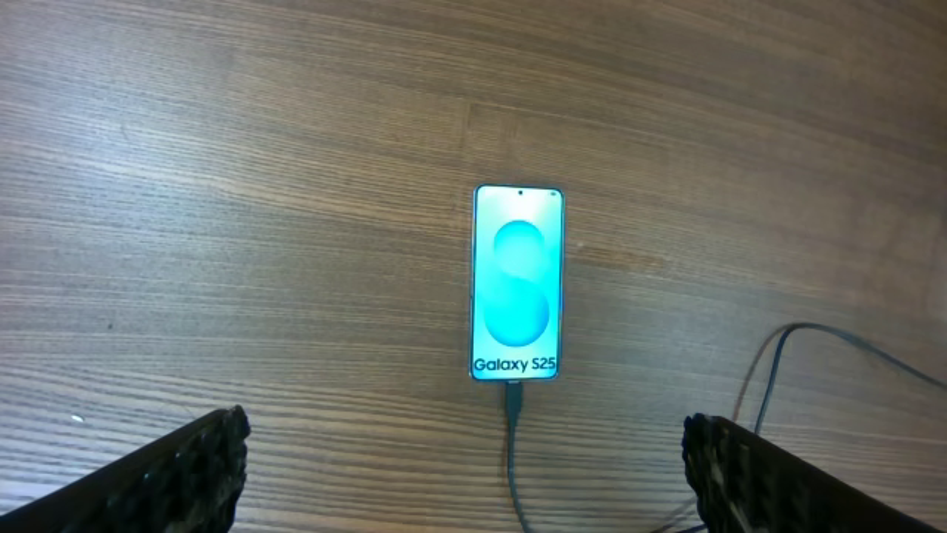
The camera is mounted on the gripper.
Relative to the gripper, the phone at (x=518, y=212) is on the right.
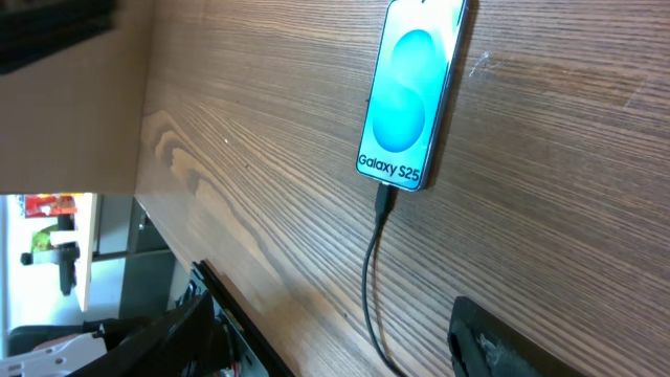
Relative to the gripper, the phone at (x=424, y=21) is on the right.
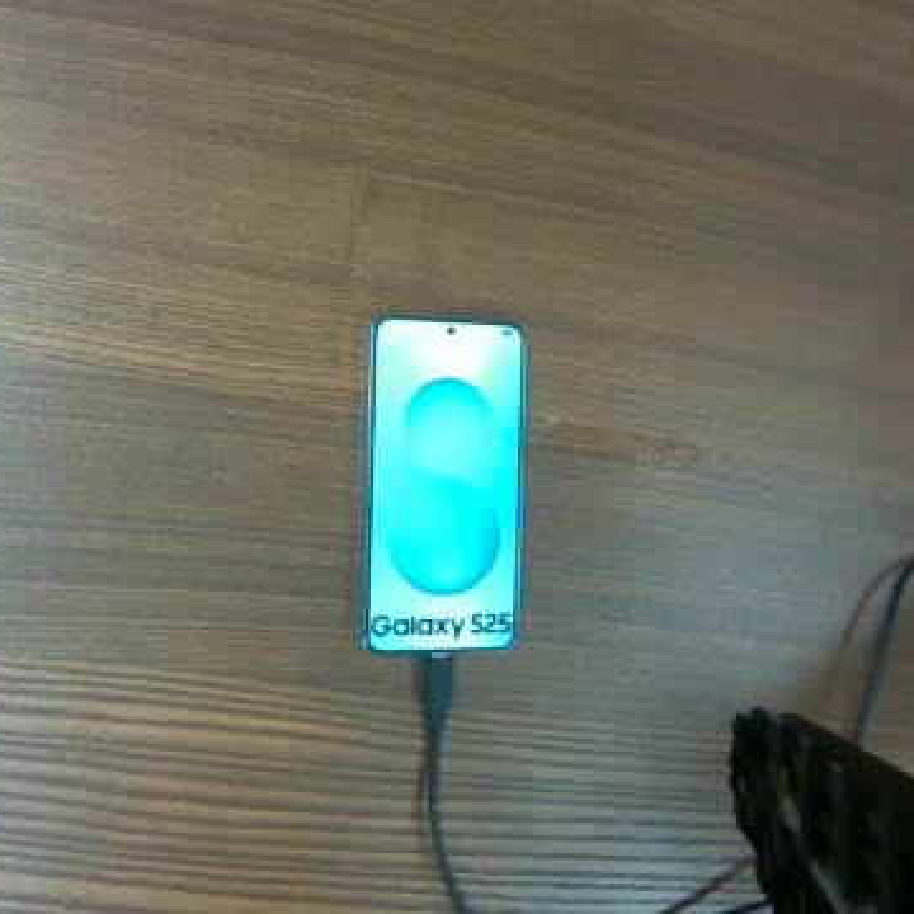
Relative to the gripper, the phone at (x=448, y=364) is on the right.
